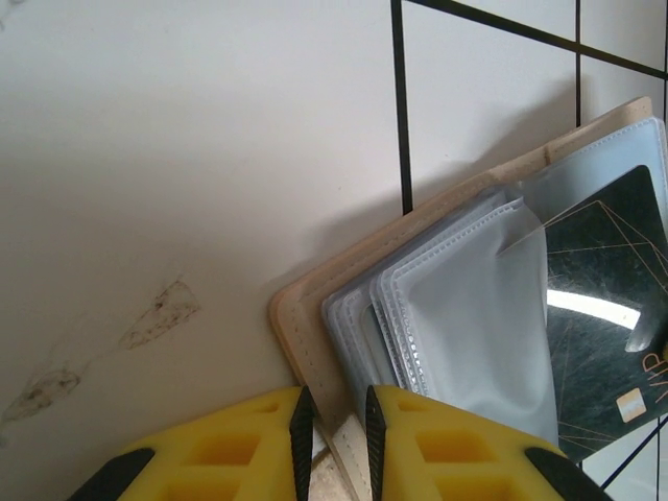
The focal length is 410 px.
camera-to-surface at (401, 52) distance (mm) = 107
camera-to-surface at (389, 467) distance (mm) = 65
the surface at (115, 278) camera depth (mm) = 71
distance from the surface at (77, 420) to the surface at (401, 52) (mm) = 107
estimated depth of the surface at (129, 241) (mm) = 72
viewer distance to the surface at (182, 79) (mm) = 75
